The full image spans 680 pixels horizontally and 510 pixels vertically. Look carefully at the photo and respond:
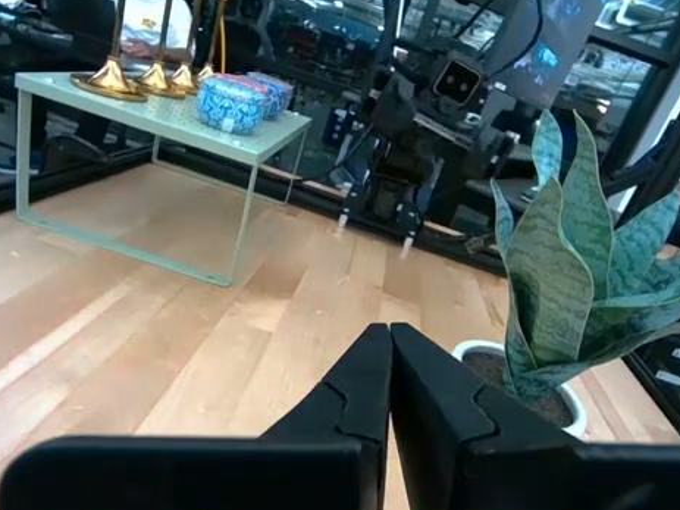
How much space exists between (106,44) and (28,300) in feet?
6.501

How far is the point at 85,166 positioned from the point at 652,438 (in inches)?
27.28

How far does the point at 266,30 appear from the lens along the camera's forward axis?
347.4 centimetres

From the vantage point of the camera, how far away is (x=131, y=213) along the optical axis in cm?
54.4

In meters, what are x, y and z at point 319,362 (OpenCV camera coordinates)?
(-0.017, 0.090, 0.399)

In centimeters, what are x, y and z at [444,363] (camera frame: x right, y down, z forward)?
(1.8, 1.9, 8.2)

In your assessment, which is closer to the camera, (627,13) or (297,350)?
(297,350)

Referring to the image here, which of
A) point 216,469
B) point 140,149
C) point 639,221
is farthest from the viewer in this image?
point 140,149

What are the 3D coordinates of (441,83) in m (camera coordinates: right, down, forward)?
(0.120, -0.203, 0.562)

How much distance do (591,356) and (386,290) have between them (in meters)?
0.319

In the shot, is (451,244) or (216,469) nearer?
(216,469)

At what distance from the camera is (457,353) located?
0.331 meters

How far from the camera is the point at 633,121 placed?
3.333m

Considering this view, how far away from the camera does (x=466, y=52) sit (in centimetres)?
58.4

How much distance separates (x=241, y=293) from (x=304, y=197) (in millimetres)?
332

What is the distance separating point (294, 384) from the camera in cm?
36.3

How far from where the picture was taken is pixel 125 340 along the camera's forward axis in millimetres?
349

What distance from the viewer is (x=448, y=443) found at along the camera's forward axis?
0.062 meters

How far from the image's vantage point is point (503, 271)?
74.7cm

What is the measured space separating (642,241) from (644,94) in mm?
3755

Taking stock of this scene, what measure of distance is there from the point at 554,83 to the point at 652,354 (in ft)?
3.175

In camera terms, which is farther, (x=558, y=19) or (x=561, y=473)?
(x=558, y=19)

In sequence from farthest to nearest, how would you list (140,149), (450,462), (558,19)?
1. (558,19)
2. (140,149)
3. (450,462)
